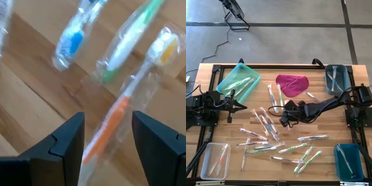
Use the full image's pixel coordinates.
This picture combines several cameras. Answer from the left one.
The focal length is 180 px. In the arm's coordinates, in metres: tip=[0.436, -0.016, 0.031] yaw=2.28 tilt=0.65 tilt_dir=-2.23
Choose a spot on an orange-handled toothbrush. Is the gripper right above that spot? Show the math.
Orange-handled toothbrush: at (126, 100)
Spot straight below the gripper: (114, 121)
Offset right in the image ≈ 0.011 m
Offset up in the image ≈ 0.017 m
Image right, in the arm's axes = (cos(yaw), sin(yaw)) = (cos(2.28), sin(2.28)) = (-0.651, 0.759)
Image up, in the arm's axes = (-sin(yaw), cos(yaw)) = (-0.759, -0.651)
Move = offset right · image right + offset up · image up = 0.011 · (-0.651, 0.759) + 0.017 · (-0.759, -0.651) = (-0.020, -0.003) m
New position = tip + move = (0.436, -0.016) + (-0.020, -0.003) = (0.416, -0.019) m
Length of the move = √((-0.020)² + (-0.003)²) = 0.02022 m
Lined up (within 0.02 m)? 0.02022 ≥ 0.02, so no
